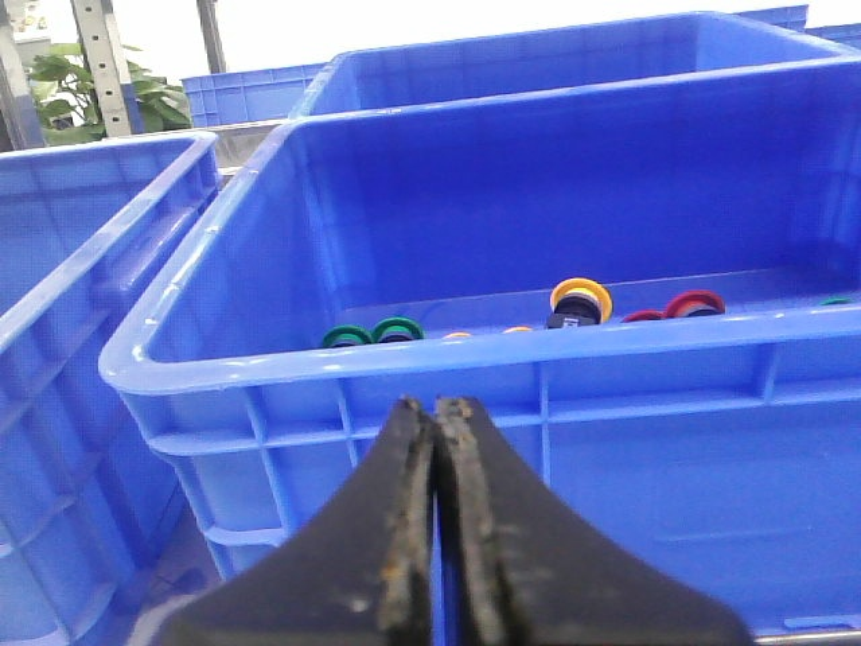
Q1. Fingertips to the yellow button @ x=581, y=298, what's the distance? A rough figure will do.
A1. 31 centimetres

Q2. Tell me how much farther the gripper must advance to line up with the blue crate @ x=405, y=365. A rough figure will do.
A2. 8 centimetres

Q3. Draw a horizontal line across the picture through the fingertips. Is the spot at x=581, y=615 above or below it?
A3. below

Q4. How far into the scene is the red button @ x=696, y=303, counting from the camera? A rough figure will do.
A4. 40 centimetres

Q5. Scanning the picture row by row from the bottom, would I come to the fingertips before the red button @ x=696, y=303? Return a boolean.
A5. true

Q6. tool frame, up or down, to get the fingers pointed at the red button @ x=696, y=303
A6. down

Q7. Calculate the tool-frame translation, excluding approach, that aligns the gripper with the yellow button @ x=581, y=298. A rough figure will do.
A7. right by 10 centimetres, down by 7 centimetres

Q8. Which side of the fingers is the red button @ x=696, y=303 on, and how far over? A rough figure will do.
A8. right by 16 centimetres

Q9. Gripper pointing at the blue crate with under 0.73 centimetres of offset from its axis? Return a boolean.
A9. false

